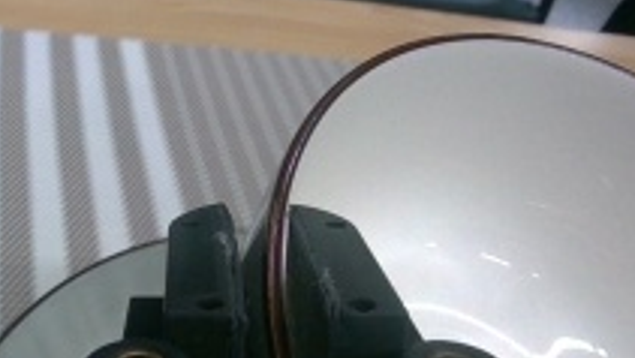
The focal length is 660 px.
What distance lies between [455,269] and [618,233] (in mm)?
42

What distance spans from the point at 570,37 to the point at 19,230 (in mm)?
419

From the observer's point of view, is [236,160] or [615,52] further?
[615,52]

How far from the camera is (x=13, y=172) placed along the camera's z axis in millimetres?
229

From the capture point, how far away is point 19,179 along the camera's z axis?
0.747 feet

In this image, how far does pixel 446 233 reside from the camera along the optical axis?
6.72 inches

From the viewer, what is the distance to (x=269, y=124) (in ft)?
1.005

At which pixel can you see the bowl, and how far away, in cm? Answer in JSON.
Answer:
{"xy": [552, 272], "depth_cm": 18.1}

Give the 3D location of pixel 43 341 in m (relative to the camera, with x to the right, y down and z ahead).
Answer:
(-0.067, 0.040, 0.150)

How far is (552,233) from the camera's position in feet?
0.586

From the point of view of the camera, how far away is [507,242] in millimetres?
176

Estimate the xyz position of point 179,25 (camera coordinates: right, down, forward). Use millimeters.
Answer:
(-74, -81, 347)

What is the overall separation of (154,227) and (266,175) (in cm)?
6.0

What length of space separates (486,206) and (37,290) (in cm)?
13.5

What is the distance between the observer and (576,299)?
0.596 feet

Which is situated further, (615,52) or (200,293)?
(615,52)

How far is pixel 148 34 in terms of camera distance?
0.331m

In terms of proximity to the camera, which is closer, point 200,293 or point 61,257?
point 200,293
